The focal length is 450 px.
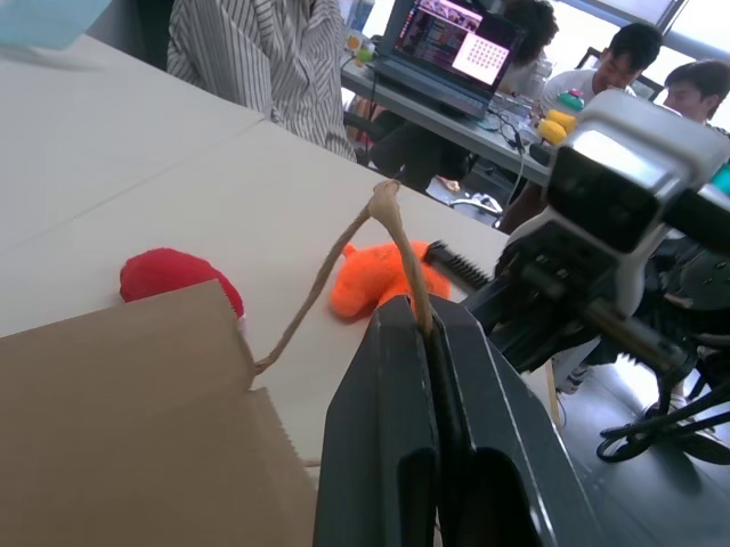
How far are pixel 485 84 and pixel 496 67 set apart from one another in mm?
48

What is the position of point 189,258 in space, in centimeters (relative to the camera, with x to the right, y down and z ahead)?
(-12.9, -1.4, 32.5)

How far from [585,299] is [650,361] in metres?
0.034

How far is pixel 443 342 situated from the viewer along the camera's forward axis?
0.242 ft

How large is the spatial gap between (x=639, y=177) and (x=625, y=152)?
0.012 metres

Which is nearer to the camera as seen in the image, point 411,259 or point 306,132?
point 411,259

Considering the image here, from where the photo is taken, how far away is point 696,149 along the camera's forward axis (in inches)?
6.09

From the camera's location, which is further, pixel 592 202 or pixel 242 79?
pixel 242 79

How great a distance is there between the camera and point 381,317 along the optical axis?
3.19 inches

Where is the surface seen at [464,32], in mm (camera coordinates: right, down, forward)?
(246, -626, 1136)

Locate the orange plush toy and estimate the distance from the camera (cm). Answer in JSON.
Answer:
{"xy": [376, 274], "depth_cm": 38.5}

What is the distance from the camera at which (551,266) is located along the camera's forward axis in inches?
7.70

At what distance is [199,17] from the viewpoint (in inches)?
32.26

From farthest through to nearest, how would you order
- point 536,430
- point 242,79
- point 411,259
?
point 242,79 → point 411,259 → point 536,430

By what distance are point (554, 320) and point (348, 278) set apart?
21.4 centimetres

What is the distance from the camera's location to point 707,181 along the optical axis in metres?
0.160

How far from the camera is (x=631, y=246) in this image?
0.175m

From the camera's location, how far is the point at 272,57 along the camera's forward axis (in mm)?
884
